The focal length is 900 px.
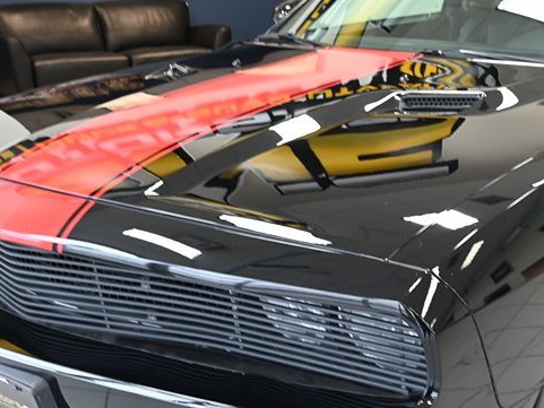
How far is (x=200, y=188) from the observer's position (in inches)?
56.8

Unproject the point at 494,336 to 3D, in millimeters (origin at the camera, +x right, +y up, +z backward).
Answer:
(317, -188, -1247)

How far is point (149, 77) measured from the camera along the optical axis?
7.21 ft

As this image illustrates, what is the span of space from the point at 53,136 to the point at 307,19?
3.74 feet

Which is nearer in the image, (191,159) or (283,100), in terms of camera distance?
(191,159)

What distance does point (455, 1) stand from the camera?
242 cm

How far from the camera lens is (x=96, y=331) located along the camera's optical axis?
1.46m

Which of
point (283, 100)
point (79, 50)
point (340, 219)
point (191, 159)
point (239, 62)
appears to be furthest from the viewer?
point (79, 50)

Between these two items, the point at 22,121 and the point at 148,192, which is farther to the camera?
the point at 22,121

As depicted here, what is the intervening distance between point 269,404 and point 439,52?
1.24 m

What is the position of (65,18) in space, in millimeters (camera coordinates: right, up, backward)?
(-1773, 1595, -8358)

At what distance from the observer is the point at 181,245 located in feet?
4.36

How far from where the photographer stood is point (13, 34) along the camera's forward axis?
8172 mm

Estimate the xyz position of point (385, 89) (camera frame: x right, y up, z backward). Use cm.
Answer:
(24, 24, -189)

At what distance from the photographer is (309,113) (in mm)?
1740

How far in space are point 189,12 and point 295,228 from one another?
8002 millimetres

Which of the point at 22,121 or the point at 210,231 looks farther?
the point at 22,121

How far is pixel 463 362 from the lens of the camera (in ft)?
3.92

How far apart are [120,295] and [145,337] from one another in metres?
0.07

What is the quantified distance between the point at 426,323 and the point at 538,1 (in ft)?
4.60

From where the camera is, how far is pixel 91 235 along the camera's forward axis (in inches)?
55.2

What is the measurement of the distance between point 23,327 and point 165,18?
7.46 metres

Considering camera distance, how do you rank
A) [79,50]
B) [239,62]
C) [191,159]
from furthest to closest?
[79,50] > [239,62] > [191,159]
